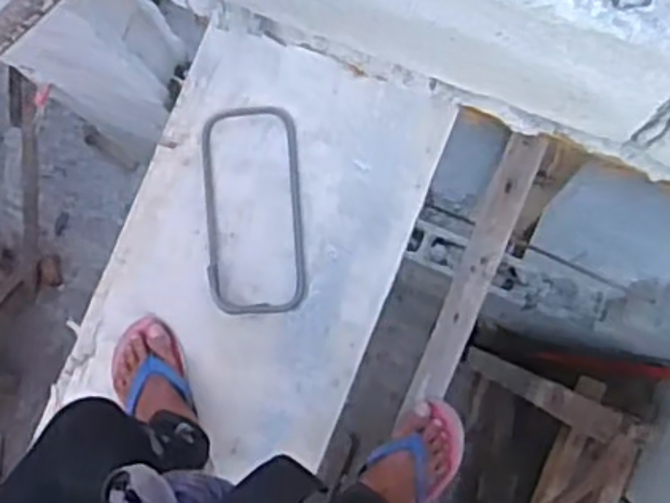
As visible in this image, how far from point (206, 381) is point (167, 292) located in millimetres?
143

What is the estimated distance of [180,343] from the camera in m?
1.297

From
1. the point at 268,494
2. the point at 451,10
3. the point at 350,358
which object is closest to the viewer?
the point at 268,494

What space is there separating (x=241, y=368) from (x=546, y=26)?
882mm

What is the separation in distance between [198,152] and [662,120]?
85.2 centimetres

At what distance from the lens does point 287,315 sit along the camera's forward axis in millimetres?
1299

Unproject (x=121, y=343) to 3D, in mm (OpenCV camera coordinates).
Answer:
(-314, 135, 1301)

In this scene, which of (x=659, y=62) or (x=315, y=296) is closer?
(x=659, y=62)

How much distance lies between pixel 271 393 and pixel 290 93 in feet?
1.475

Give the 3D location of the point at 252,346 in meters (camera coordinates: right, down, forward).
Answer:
(-0.121, 0.138, 1.301)

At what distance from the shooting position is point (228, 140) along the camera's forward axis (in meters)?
1.347

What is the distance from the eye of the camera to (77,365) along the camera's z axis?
1317 millimetres

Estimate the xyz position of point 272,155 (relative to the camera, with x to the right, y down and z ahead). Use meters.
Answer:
(-0.093, -0.144, 1.334)

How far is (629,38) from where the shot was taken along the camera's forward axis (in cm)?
48.6

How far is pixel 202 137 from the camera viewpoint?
53.15 inches

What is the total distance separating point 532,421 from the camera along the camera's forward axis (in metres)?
2.430

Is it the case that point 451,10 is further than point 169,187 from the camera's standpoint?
No

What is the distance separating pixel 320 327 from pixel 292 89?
1.181 ft

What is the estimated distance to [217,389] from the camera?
1.298m

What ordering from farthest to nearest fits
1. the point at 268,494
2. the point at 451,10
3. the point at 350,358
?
1. the point at 350,358
2. the point at 451,10
3. the point at 268,494

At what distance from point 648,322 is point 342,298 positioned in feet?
1.946

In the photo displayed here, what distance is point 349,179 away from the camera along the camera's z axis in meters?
1.326

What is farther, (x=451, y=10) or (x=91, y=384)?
(x=91, y=384)
